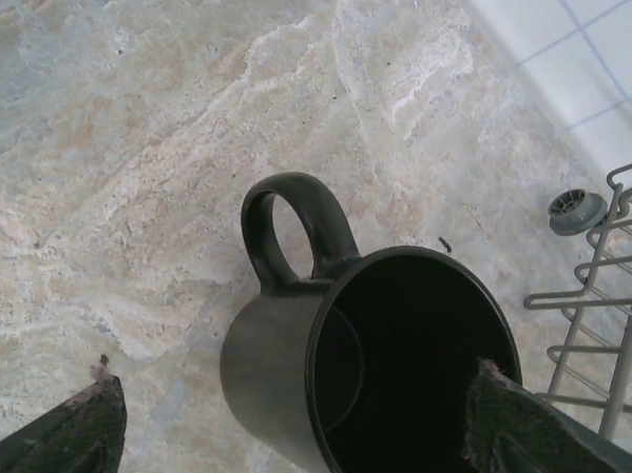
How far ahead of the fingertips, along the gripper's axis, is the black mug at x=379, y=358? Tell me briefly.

3.5 inches or so.

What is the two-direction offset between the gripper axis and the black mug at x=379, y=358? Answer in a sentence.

Go 1.6 inches to the right and 2.6 inches down.

